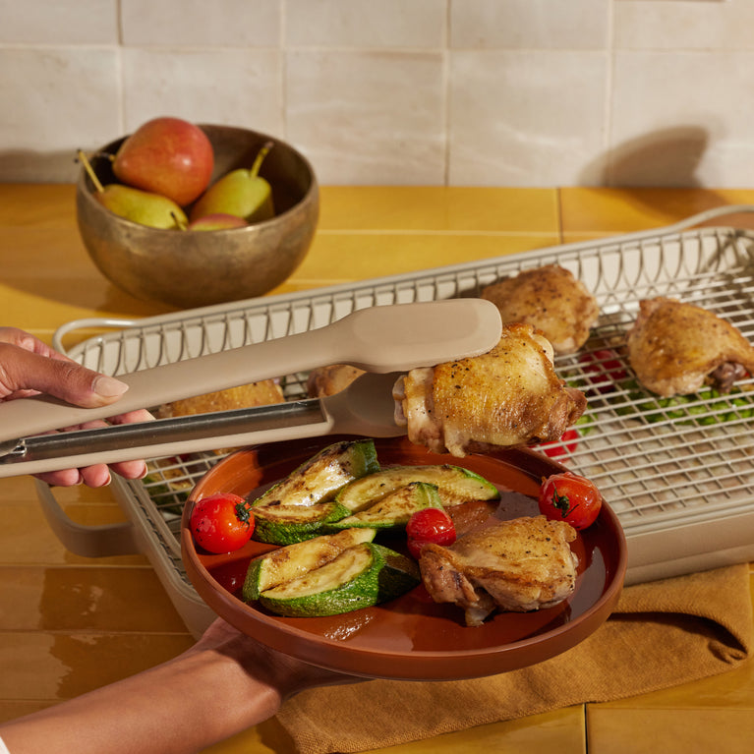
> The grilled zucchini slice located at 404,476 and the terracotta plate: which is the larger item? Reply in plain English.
I think the terracotta plate.
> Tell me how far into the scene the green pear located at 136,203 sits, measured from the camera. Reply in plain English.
Maybe 110.6 centimetres.
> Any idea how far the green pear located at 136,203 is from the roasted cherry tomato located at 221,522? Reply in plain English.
Close to 42.8 centimetres.
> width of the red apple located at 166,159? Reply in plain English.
I'd say 7.5 centimetres.
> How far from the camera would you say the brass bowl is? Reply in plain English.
Somewhere near 105.5 centimetres.
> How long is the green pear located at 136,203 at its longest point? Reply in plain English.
9.3 centimetres, roughly.
